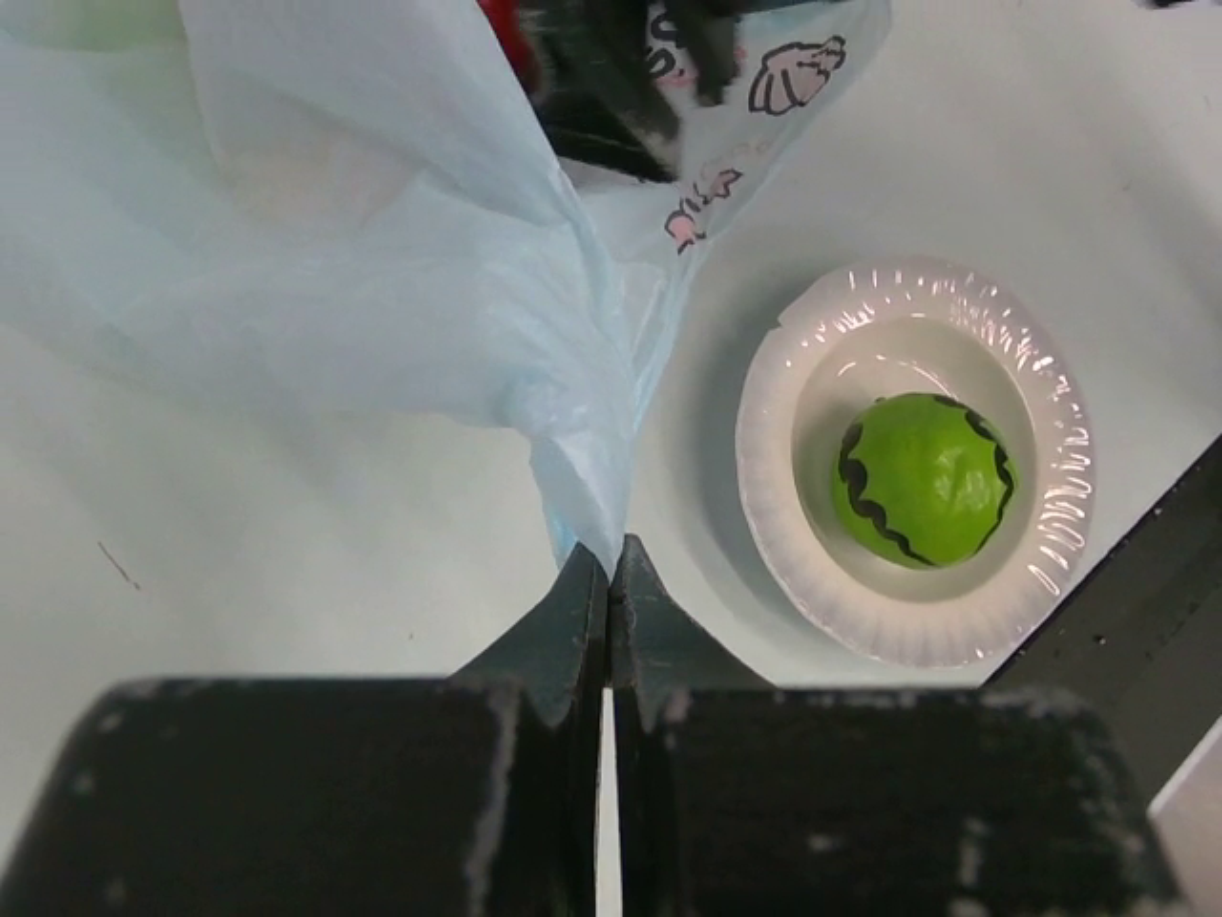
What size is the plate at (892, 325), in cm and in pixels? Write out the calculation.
Actual size ≈ 20.7 cm
Edge pixels: (914, 256), (914, 665)
Size in the image = 665 - 256 = 409 px
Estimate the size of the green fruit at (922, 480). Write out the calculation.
Actual size ≈ 7.6 cm
Edge pixels: (842, 440), (1000, 519)
Size in the image = sqrt((1000 - 842)^2 + (519 - 440)^2) = 177 px
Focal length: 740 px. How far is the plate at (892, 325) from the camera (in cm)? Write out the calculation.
Distance = focal length * actual size / size in the image = 740 * 20.7 / 409 = 37.5 cm
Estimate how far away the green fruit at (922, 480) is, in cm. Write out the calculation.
Distance = focal length * actual size / size in the image = 740 * 7.6 / 177 = 31.8 cm
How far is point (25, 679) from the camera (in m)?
0.29
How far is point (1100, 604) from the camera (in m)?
0.43
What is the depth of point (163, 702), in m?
0.03
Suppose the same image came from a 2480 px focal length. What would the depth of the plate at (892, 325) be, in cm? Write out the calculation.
Distance = focal length * actual size / size in the image = 2480 * 20.7 / 409 = 125.5 cm
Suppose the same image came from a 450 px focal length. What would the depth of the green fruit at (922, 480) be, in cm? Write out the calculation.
Distance = focal length * actual size / size in the image = 450 * 7.6 / 177 = 19.3 cm
